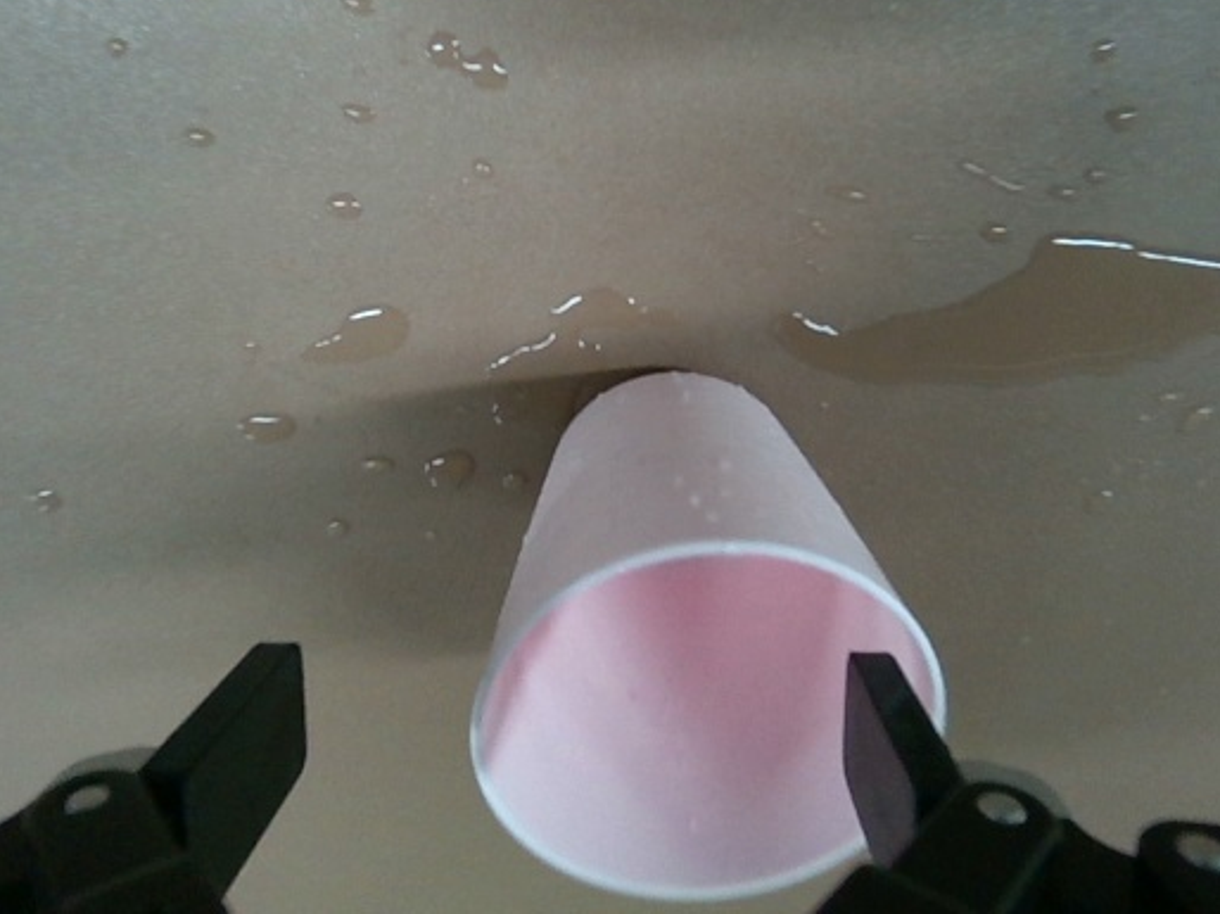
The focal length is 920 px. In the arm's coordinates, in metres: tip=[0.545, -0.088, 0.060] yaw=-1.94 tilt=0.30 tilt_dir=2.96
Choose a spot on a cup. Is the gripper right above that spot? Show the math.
Cup: pixel (656, 737)
Going straight down, the gripper lands at: (574, 503)
Offset right in the picture ~ 0.016 m
Offset up in the picture ~ -0.021 m
Picture right, in the arm's axes = (cos(yaw), sin(yaw)) = (cos(-1.94), sin(-1.94)) = (-0.361, -0.933)
Picture up, in the arm's axes = (-sin(yaw), cos(yaw)) = (0.933, -0.361)
Move = offset right * picture right + offset up * picture up = 0.016 * (-0.361, -0.933) + (-0.021) * (0.933, -0.361) = (-0.025, -0.007) m
New position = tip + move = (0.545, -0.088) + (-0.025, -0.007) = (0.520, -0.095) m
Distance to move = sqrt((-0.025)**2 + (-0.007)**2) = 0.026 m
Lined up (within 0.02 m)? 0.026 >= 0.02, so no
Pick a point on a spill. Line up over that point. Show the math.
Spill: pixel (1093, 302)
Going straight down, the gripper lands at: (574, 503)
Offset right in the picture ~ 0.123 m
Offset up in the picture ~ 0.048 m
Picture right, in the arm's axes = (cos(yaw), sin(yaw)) = (cos(-1.94), sin(-1.94)) = (-0.361, -0.933)
Picture up, in the arm's axes = (-sin(yaw), cos(yaw)) = (0.933, -0.361)
Move = offset right * picture right + offset up * picture up = 0.123 * (-0.361, -0.933) + 0.048 * (0.933, -0.361) = (0.000, -0.132) m
New position = tip + move = (0.545, -0.088) + (0.000, -0.132) = (0.545, -0.220) m
Distance to move = sqrt(0.000**2 + (-0.132)**2) = 0.132 m
Already lined up (within 0.02 m)? 0.132 >= 0.02, so no
